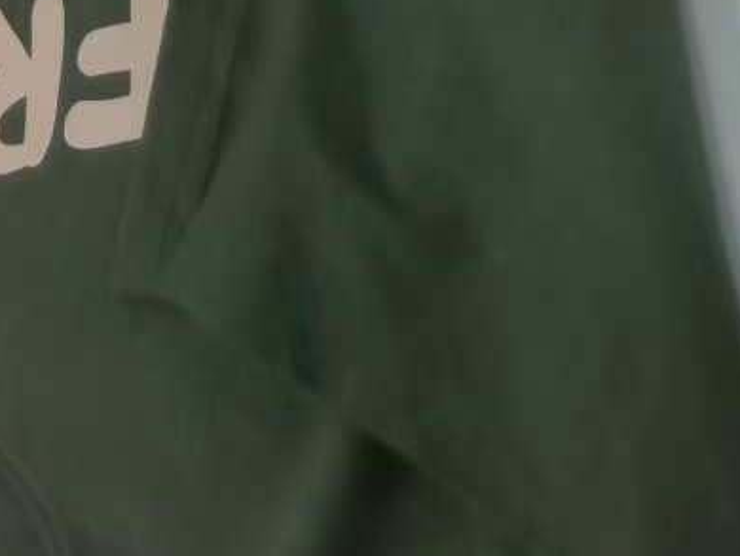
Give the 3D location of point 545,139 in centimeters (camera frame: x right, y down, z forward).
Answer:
(3.4, -2.7, 22.3)

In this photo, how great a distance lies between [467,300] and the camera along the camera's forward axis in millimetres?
228

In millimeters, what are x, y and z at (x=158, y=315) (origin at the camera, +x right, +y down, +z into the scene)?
(-52, 9, 282)

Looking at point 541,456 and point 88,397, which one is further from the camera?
point 88,397

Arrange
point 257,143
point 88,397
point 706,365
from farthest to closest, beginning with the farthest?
point 88,397 → point 257,143 → point 706,365

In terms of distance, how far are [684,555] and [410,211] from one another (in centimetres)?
8.4

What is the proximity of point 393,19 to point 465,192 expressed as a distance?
44 millimetres

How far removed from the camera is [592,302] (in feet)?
0.71

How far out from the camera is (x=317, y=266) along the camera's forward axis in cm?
23.8

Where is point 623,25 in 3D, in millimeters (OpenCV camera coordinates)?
(48, -48, 218)

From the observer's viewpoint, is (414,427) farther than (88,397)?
No

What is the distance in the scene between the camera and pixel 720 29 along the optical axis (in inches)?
8.73

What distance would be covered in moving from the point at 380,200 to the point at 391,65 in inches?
1.19

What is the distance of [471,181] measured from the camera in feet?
0.76

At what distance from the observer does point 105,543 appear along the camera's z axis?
0.921ft

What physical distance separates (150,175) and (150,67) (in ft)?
0.10

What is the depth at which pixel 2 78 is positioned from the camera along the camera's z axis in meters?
0.32

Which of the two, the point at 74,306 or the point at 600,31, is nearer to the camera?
the point at 600,31

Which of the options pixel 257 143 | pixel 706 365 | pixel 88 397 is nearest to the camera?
pixel 706 365

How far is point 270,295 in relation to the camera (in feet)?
0.79

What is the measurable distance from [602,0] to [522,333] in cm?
6.6

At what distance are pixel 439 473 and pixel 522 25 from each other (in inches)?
3.59

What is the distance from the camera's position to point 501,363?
22.4 cm
